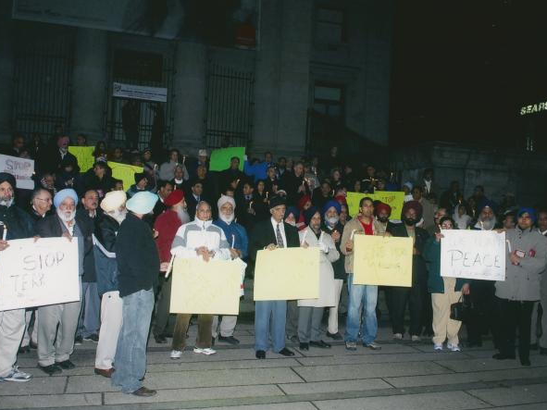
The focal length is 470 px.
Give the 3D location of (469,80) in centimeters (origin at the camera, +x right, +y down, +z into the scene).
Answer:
(1097, -695, 2678)

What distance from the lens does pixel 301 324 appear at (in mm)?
7050

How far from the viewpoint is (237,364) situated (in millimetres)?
6275

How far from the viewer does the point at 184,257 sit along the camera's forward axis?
5.94m

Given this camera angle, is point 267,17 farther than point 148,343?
Yes

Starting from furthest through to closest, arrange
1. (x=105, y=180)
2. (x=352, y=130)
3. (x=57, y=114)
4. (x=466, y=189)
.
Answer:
1. (x=352, y=130)
2. (x=57, y=114)
3. (x=466, y=189)
4. (x=105, y=180)

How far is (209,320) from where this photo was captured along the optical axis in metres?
6.54

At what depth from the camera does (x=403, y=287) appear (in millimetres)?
7823

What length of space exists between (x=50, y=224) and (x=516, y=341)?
8.04 metres

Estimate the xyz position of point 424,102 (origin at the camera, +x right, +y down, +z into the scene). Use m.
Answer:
(8.82, -6.02, 27.90)

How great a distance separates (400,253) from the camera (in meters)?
7.23

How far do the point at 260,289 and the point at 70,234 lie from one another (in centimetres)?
255

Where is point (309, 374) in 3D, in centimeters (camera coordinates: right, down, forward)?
(45, 215, 601)

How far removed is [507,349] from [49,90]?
17062 mm

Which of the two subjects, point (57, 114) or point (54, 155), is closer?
point (54, 155)

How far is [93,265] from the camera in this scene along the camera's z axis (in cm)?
639

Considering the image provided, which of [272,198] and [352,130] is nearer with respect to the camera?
[272,198]

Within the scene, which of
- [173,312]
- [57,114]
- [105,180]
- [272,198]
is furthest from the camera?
[57,114]

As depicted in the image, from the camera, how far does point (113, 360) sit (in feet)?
18.7

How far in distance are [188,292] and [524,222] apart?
5139 millimetres

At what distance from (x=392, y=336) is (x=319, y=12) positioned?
19350 mm

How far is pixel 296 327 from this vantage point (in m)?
7.61

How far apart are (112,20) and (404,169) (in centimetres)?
1060
